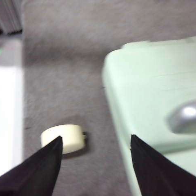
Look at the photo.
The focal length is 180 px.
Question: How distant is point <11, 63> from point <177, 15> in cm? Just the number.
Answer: 42.9

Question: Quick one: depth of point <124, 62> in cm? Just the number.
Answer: 28.0

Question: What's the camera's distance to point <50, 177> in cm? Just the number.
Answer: 9.8

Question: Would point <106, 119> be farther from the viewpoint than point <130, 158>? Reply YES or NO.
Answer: YES

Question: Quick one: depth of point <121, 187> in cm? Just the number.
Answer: 26.7

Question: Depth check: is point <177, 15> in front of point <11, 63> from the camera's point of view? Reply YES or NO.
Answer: NO

